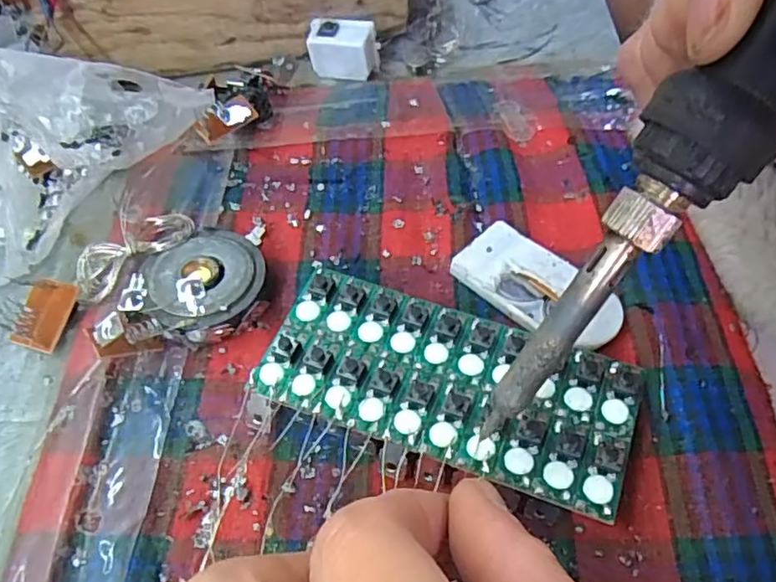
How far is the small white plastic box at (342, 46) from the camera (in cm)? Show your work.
Opposite edges: (305, 45), (379, 45)
Physical span ≈ 2.9 cm
Span in pixels = 379 - 305 = 74 px
Focal length ≈ 610 px
Depth = focal length × physical span / span in pixels = 610 × 2.9 / 74 = 23.9 cm
